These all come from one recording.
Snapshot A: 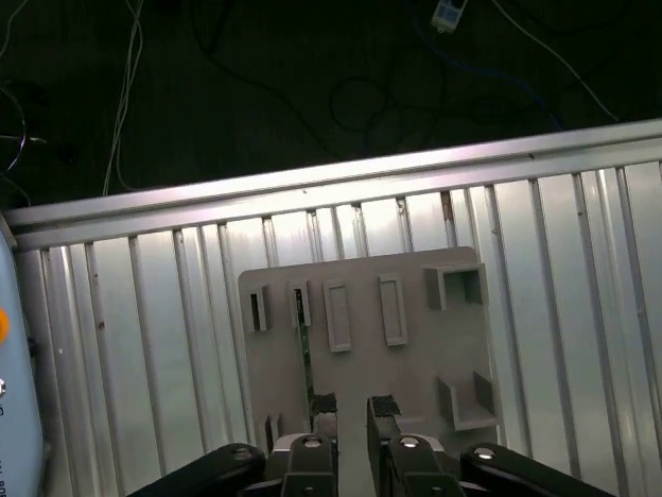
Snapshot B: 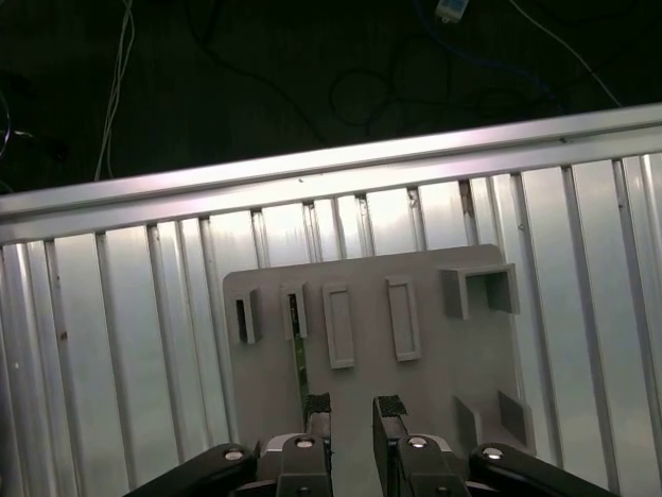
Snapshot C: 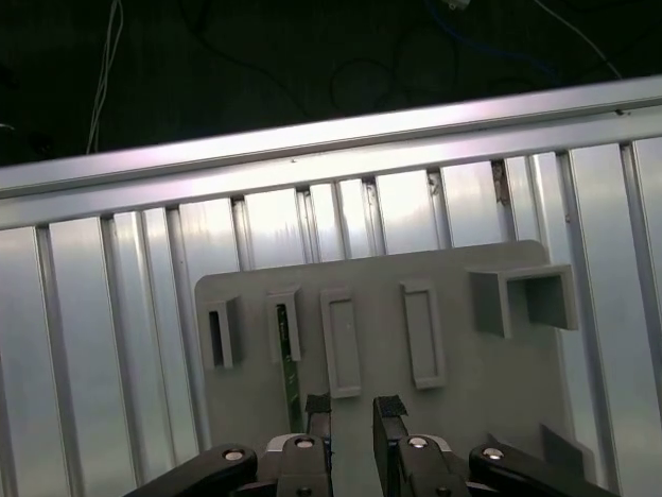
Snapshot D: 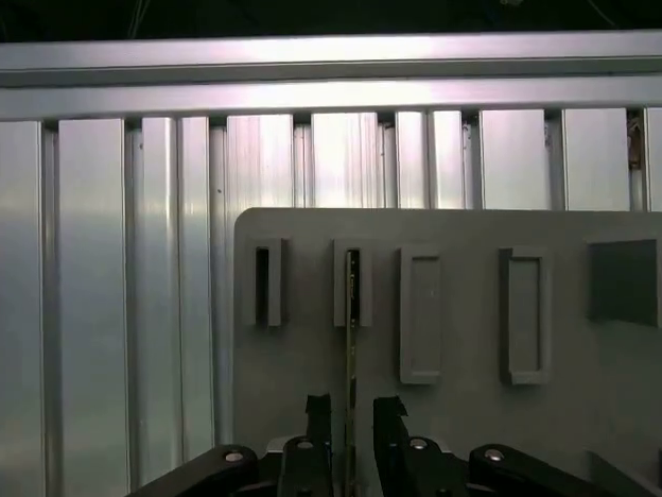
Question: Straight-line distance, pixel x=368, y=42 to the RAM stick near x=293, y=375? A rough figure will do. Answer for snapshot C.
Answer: 106 centimeters

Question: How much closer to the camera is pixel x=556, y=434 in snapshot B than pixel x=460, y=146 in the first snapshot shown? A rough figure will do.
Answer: 5 centimeters

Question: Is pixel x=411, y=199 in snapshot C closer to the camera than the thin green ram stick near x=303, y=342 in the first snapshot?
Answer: yes

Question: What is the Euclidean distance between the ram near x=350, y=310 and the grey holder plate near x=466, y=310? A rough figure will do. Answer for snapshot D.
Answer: 6 centimeters

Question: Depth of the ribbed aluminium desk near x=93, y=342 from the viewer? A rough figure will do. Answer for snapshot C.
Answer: 25 centimeters

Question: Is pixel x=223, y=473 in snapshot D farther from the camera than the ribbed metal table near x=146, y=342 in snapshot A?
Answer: no

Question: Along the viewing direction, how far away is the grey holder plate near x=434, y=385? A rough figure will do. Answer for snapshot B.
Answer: 30 centimeters

